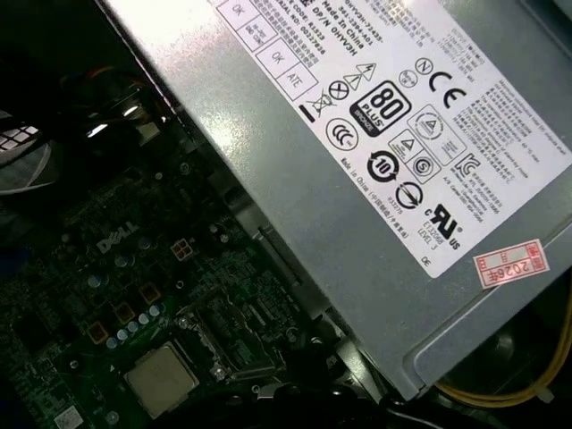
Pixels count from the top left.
farther from camera (the spot at column 170, row 159 vs the spot at column 465, row 281): The spot at column 170, row 159.
deeper object, the spot at column 373, row 375 vs the spot at column 248, row 61: The spot at column 373, row 375.
lens-to-grey power supply at column 357, row 134 distance: 8 cm.
the grey power supply at column 357, row 134–the spot at column 248, row 61 distance: 3 cm.
depth of the spot at column 173, row 169: 22 cm.
depth reading for the spot at column 230, row 98: 8 cm.
the spot at column 454, row 125 distance from lens: 8 cm.
